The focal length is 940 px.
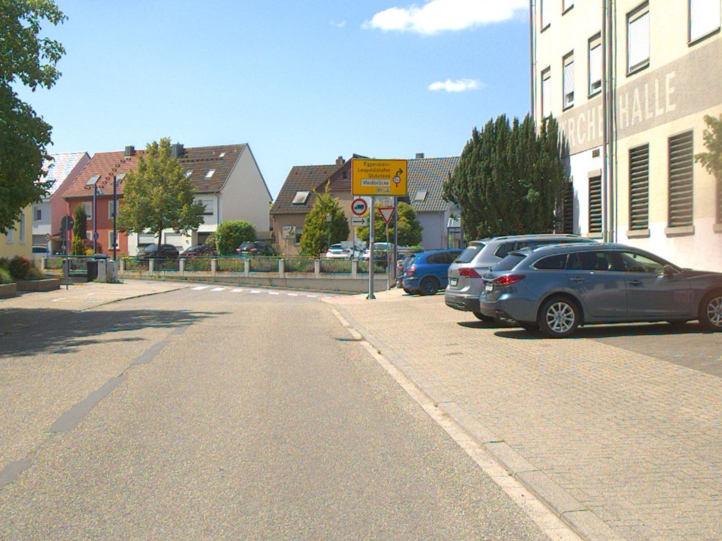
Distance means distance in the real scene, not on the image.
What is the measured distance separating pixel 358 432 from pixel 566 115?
23.2m

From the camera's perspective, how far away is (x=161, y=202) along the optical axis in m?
66.4

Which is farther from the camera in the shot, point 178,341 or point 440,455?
point 178,341

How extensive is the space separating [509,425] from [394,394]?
2223 mm

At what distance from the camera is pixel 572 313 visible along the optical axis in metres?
15.6

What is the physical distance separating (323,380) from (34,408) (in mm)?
3398

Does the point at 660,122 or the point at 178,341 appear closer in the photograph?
the point at 178,341

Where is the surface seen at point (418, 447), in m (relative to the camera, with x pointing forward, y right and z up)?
(7.41, 0.45, -1.32)

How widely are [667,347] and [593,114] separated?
14.7 metres

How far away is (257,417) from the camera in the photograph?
8.68 m

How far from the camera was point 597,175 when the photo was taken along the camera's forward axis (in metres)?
26.7

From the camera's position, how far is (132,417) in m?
8.56

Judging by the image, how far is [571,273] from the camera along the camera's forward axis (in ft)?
51.4

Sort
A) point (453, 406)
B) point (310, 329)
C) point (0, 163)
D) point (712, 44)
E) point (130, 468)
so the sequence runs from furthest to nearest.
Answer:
1. point (0, 163)
2. point (712, 44)
3. point (310, 329)
4. point (453, 406)
5. point (130, 468)

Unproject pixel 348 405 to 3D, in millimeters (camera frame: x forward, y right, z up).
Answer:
(9382, -131, -1282)

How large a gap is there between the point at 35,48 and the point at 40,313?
21.6ft

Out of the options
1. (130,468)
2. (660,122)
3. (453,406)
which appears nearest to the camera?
(130,468)

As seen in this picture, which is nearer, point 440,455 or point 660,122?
point 440,455

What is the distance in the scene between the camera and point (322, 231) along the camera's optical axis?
255ft

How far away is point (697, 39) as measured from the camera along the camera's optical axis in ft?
68.3

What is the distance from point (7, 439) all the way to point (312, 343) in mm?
8319

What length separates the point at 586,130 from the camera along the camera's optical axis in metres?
27.7

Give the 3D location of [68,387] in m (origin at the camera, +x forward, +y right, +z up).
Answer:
(10.51, -3.30, -1.25)
